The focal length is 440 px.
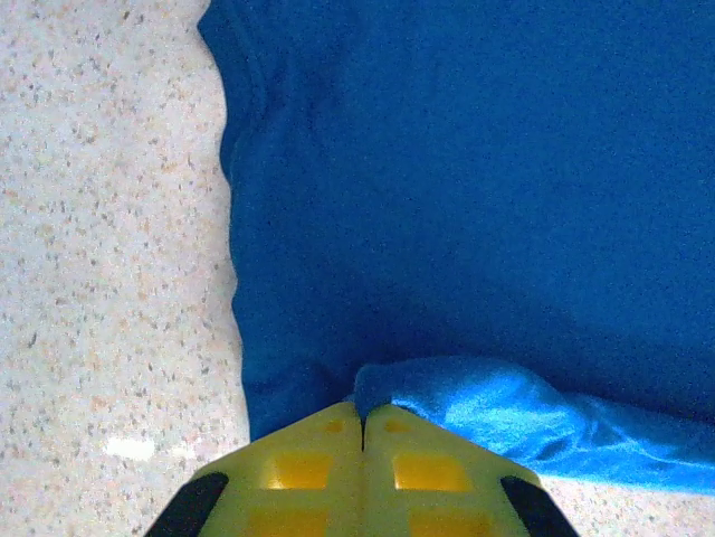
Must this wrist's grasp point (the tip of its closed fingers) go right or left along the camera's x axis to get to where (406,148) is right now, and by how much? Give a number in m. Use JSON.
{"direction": "right", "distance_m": 0.026}

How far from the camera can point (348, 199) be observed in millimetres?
245

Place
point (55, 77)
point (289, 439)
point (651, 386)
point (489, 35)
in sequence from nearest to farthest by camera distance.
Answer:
point (289, 439)
point (55, 77)
point (489, 35)
point (651, 386)

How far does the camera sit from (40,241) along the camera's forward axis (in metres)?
0.215

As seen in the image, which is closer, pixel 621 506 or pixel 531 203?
pixel 531 203

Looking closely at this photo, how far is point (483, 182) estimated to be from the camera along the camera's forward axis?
261 mm

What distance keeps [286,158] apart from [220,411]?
145mm

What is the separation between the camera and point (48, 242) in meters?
0.216

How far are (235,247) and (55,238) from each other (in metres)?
0.090

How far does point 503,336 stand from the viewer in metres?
0.273

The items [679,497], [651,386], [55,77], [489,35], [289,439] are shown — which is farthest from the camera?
[679,497]

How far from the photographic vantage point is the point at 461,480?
6.6 centimetres

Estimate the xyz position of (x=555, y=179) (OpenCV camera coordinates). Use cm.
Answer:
(12.4, -5.5, 27.0)

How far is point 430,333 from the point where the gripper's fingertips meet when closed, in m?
0.175

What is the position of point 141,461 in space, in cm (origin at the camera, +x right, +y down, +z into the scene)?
(-11.9, 10.7, 23.8)

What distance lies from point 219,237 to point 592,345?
0.245 meters

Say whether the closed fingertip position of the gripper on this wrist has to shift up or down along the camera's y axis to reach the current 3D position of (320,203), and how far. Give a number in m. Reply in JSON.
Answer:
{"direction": "up", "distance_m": 0.070}

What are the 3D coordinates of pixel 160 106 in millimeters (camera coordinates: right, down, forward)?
(-101, -82, 221)

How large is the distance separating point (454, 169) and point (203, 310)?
16.4 cm

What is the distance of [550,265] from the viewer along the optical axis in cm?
27.5

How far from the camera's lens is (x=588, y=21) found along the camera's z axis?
0.263 m

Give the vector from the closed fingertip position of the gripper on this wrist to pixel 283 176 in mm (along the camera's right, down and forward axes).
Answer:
(-40, -82, 136)

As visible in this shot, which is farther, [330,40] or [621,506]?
[621,506]

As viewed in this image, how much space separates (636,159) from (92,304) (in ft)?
1.088

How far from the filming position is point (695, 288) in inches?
11.58

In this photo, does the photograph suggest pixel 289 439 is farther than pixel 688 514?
No

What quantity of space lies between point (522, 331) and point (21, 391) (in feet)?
0.929
